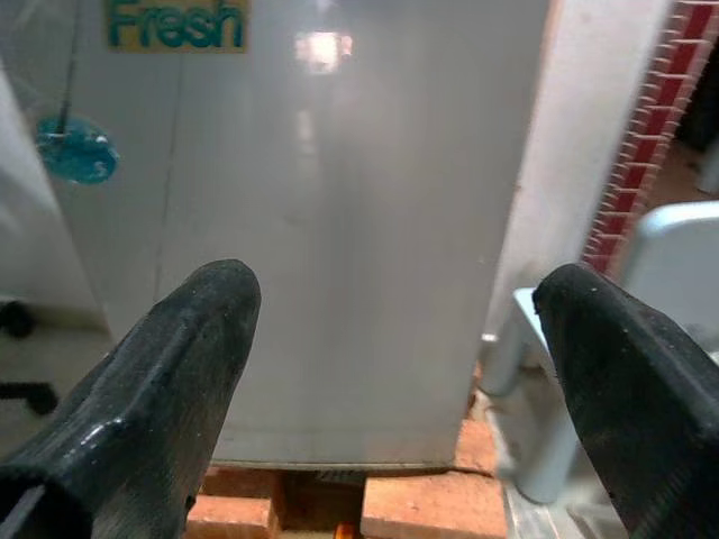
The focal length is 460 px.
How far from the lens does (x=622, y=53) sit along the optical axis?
2.130 feet

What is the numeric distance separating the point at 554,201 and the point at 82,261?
0.72 m

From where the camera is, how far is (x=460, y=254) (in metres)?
0.45

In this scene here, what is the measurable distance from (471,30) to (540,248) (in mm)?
595

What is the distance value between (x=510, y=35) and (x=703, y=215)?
0.989 ft

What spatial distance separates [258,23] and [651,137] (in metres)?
0.67

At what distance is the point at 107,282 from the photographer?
473mm

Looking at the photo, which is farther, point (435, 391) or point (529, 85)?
point (435, 391)

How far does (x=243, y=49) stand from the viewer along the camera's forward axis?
1.114 ft

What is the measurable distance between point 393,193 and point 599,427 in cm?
34.7

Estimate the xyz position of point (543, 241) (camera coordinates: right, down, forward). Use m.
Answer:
(0.344, -0.043, 0.845)

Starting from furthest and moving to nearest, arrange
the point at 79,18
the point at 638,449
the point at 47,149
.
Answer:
1. the point at 47,149
2. the point at 79,18
3. the point at 638,449

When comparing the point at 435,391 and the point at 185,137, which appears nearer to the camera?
the point at 185,137

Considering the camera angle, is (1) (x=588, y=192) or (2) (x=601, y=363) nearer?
(2) (x=601, y=363)

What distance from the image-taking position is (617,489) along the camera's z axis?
0.07 m

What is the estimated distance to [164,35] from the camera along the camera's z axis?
334mm

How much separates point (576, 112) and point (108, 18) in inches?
25.45

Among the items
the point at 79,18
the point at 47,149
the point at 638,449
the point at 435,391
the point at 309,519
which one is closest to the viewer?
the point at 638,449

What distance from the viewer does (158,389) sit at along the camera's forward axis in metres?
0.06

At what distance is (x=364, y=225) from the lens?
1.414ft

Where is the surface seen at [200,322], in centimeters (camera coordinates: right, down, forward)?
(-2.5, 0.9, 7.1)

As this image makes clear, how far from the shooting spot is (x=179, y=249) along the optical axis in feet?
1.47

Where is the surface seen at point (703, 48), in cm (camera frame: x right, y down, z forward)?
(49.3, -30.9, 64.7)
